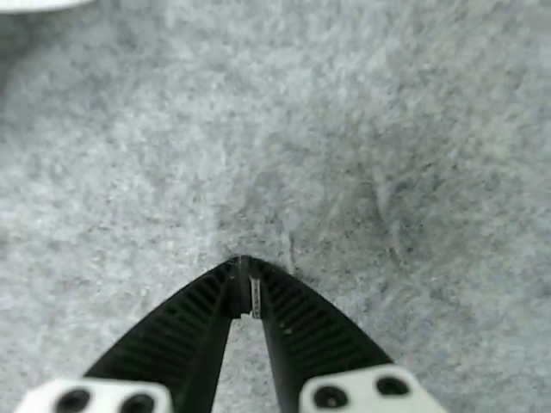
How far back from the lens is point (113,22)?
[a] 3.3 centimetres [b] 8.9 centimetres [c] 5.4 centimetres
[b] 8.9 centimetres
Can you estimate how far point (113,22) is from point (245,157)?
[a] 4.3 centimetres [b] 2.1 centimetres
[a] 4.3 centimetres
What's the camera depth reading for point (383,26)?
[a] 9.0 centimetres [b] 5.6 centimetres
[a] 9.0 centimetres
